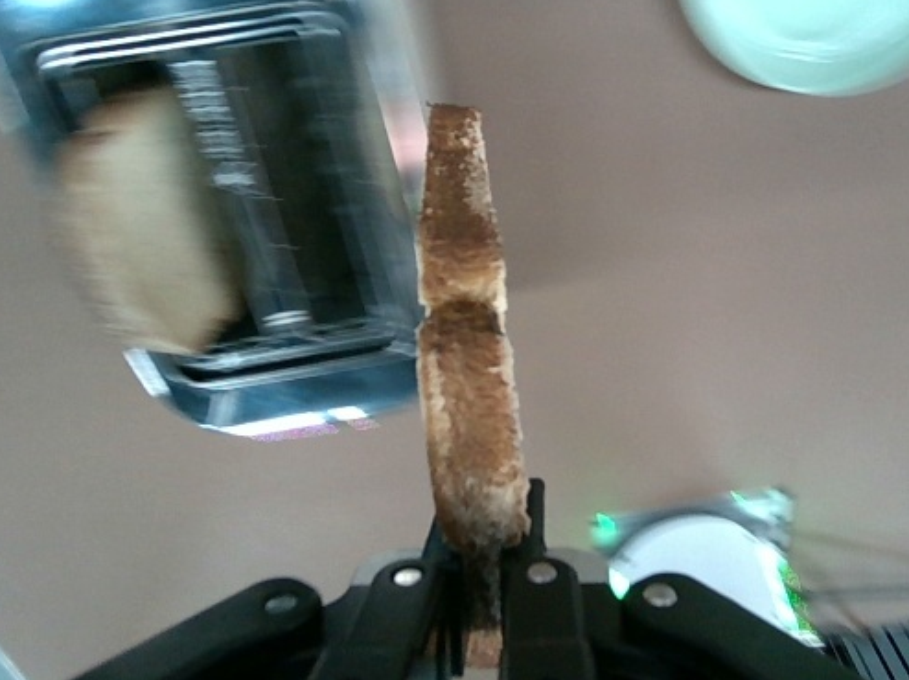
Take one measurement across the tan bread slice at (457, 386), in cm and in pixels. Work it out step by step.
Actual size ≈ 1.7 cm
Endpoints: (420, 390), (513, 380)
Size in pixels = √((513 − 420)² + (390 − 380)²) = 94 px
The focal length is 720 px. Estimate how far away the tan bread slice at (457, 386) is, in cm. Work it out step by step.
Distance = focal length × actual size ÷ size in pixels = 720 × 1.7 ÷ 94 = 13.0 cm
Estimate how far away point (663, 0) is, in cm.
45.7
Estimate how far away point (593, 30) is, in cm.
46.1
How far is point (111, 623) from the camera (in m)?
0.675
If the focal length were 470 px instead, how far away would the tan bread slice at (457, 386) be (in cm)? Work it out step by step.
Distance = focal length × actual size ÷ size in pixels = 470 × 1.7 ÷ 94 = 8.5 cm
